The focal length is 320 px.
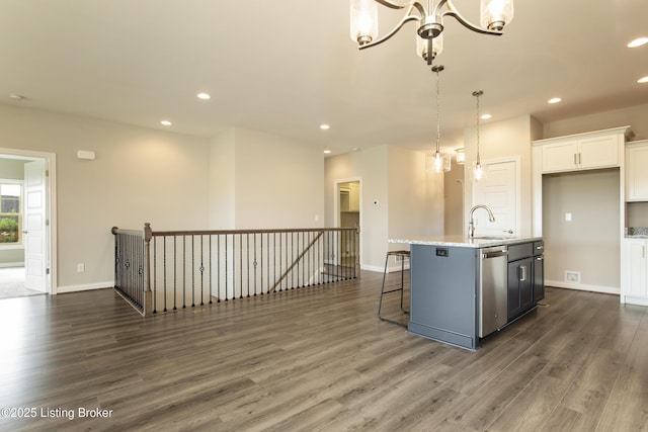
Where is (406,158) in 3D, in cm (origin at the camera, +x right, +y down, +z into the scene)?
(193, -135, 760)

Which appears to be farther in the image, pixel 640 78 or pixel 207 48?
pixel 640 78

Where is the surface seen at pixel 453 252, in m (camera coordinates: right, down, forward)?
(1.19, 0.34, 3.00)

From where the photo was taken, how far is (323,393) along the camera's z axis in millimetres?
2131

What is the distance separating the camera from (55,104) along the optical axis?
183 inches

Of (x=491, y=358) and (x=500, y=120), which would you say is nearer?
(x=491, y=358)

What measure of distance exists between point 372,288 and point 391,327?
1.92m

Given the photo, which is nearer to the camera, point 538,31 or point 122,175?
point 538,31

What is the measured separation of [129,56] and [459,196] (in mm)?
8290

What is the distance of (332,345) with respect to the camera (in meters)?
2.93

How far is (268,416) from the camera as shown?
6.18 feet

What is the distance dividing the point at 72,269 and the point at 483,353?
5856 mm

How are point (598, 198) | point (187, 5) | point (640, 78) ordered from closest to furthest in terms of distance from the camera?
point (187, 5) < point (640, 78) < point (598, 198)

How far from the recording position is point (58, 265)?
5.01 meters

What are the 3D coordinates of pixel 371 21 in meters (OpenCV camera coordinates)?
(0.27, -1.12, 1.88)

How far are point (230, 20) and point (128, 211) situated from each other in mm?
4225

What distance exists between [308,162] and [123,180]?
3.46 meters

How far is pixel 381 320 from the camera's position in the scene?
365 cm

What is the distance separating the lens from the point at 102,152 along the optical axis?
17.7ft

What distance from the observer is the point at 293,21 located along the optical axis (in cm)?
277

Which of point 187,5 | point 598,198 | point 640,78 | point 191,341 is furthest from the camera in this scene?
point 598,198

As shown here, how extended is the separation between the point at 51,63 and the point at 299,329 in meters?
3.81

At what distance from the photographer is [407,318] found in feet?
12.2
